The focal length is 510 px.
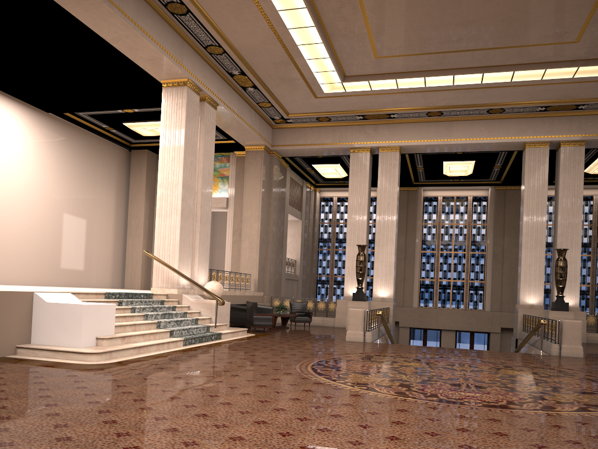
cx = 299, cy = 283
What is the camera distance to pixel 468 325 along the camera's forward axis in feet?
75.8

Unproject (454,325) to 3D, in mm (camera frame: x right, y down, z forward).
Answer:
(7007, 1910, 23251)

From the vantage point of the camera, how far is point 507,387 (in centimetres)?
699

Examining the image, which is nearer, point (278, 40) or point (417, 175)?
point (278, 40)

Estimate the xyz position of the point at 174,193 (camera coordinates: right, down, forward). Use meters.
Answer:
(-3.12, -2.25, 12.92)

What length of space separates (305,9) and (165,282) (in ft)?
23.3

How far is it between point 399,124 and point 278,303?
762 centimetres

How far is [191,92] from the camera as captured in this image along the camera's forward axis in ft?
43.1

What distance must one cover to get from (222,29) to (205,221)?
482 centimetres

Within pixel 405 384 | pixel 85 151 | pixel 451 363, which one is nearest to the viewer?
pixel 405 384

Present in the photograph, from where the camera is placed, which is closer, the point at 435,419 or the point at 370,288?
the point at 435,419

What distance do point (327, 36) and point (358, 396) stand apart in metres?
9.96

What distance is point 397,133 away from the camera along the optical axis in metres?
17.7

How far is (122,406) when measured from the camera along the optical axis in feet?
15.8

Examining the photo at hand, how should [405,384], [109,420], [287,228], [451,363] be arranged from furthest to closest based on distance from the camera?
[287,228]
[451,363]
[405,384]
[109,420]

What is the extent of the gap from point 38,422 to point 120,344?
4.48 meters

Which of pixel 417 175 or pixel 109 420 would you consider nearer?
pixel 109 420

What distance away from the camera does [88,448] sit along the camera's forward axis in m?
3.56

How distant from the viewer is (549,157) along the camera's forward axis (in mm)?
18306

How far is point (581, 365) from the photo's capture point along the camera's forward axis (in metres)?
9.83

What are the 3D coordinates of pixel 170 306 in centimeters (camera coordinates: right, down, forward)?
(-295, 51, 1177)

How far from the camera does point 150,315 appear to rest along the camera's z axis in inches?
413

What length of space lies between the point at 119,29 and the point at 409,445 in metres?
10.2
